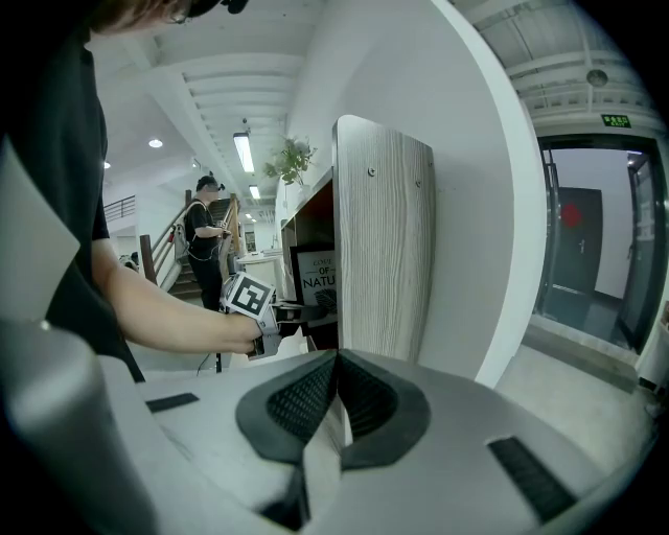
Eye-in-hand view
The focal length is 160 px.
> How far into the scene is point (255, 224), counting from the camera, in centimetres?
The camera is 384.2cm from point (255, 224).
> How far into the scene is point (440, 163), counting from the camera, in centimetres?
The camera is 15.0cm from point (440, 163).
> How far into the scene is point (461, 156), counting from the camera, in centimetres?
The camera is 12.5cm from point (461, 156).
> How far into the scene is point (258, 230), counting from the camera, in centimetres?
The camera is 390.1cm from point (258, 230).
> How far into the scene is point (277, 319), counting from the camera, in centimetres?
The camera is 28.5cm from point (277, 319).
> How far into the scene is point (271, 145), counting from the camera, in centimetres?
The camera is 209.8cm from point (271, 145).
